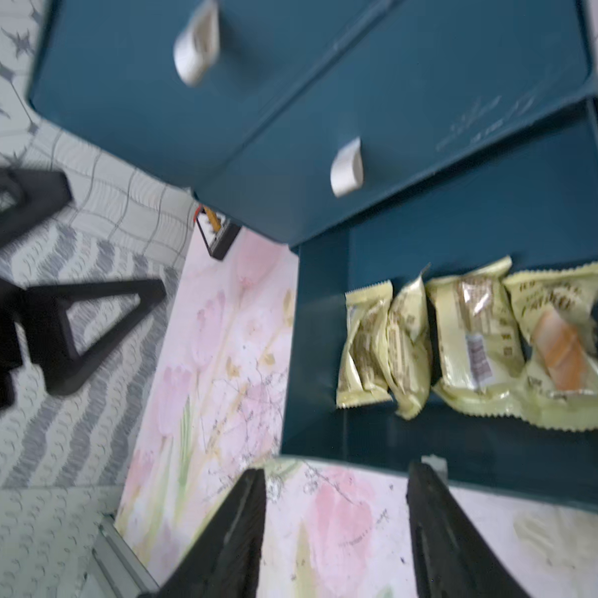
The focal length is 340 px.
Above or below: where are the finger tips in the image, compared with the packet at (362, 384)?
In the image, the finger tips are below the packet at (362, 384).

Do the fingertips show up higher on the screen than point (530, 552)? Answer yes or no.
Yes.

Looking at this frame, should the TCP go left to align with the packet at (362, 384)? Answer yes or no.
No

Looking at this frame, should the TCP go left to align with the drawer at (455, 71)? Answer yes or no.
No

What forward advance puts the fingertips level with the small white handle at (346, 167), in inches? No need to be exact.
The small white handle at (346, 167): 4 in.

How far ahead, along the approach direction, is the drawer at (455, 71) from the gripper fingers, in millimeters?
86 mm or so.

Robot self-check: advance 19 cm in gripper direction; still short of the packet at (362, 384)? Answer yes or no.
No

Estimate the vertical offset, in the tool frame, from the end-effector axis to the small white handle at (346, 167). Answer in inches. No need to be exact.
It's 3 in up in the gripper's frame.

